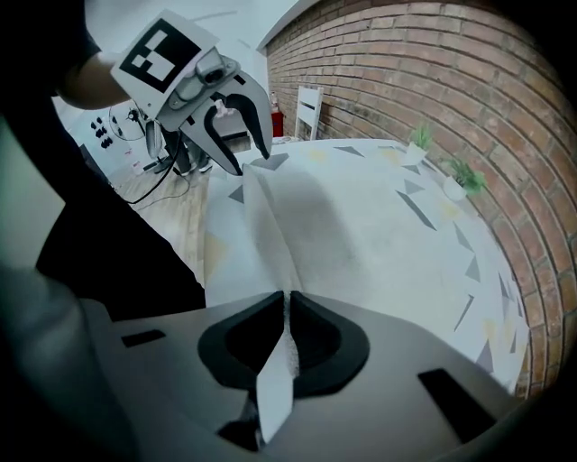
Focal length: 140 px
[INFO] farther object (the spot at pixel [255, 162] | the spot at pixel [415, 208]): The spot at pixel [255, 162]
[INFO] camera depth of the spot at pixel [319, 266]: 5.4 in
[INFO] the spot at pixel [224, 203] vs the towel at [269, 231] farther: The spot at pixel [224, 203]
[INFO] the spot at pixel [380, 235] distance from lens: 6.2 in
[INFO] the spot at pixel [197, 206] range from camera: 46.9 in
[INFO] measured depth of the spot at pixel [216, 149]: 5.5 in
